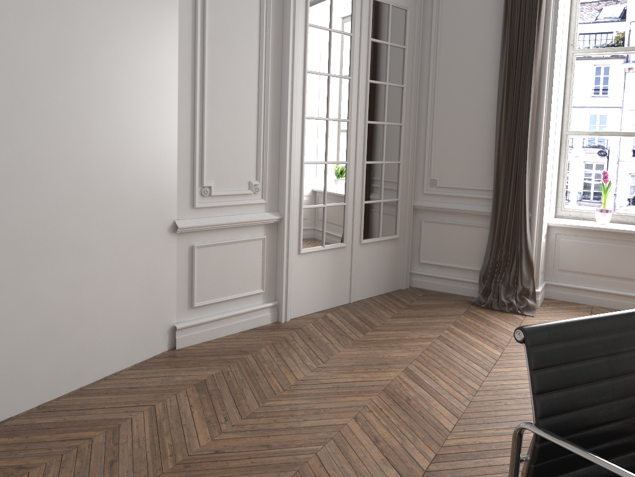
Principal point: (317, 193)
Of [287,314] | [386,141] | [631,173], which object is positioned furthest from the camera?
[631,173]

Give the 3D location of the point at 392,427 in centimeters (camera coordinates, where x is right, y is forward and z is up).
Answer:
(35, 260, -110)

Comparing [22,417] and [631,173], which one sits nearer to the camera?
[22,417]

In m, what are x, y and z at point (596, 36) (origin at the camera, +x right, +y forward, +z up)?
(3.75, 7.38, 2.11)

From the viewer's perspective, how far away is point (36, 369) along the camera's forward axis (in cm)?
267

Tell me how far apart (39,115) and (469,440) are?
2497mm

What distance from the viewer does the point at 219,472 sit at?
2197 millimetres

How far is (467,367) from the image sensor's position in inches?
131

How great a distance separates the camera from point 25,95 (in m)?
2.51

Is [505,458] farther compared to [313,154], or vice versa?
[313,154]

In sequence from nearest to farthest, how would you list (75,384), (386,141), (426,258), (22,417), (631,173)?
(22,417) → (75,384) → (386,141) → (426,258) → (631,173)

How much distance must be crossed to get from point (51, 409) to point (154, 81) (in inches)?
71.2

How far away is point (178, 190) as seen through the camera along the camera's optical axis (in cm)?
341

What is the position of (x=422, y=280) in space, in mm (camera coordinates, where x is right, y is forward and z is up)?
(981, 5115, -806)

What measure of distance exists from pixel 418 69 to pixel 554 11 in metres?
1.17

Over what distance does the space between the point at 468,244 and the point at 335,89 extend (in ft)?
6.14

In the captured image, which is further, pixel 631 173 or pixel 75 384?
pixel 631 173

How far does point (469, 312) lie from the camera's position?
4.44 metres

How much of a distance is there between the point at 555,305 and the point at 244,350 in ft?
9.14

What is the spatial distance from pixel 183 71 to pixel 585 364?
2.77 metres

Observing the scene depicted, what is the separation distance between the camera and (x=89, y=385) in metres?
2.93

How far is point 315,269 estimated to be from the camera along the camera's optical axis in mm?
4253

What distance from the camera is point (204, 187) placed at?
11.6 feet
